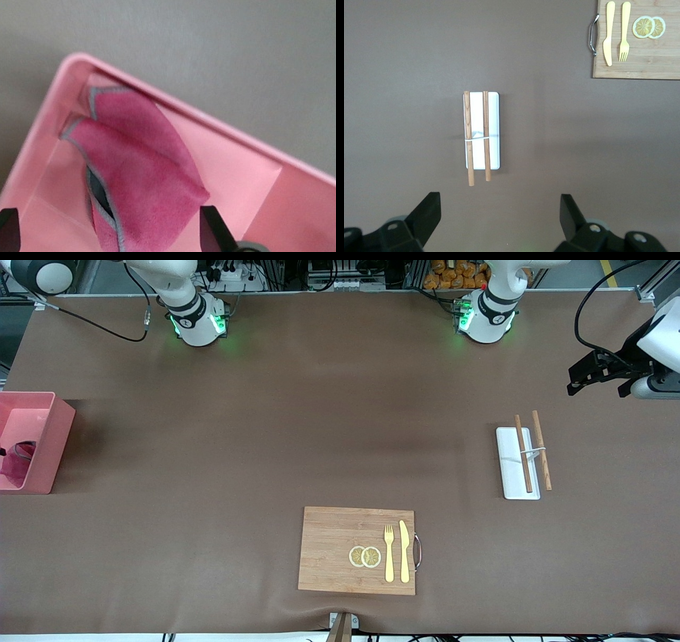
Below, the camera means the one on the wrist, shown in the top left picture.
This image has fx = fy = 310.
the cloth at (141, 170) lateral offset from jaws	Right 2 centimeters.
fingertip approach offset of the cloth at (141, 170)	12 centimeters.
